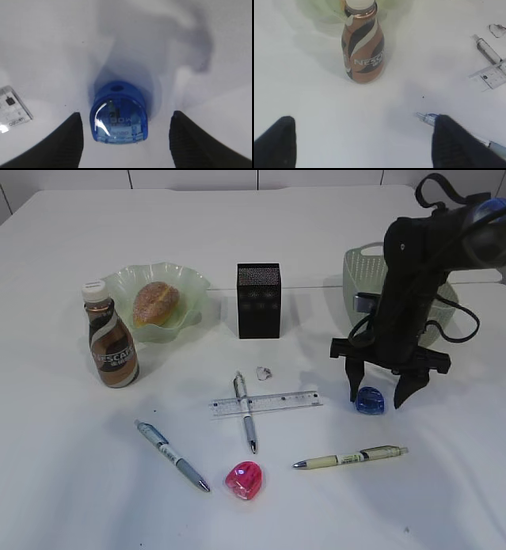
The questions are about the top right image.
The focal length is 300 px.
finger alignment to the pen at x=505, y=152 ... Right by 7.0 inches, down by 6.6 inches
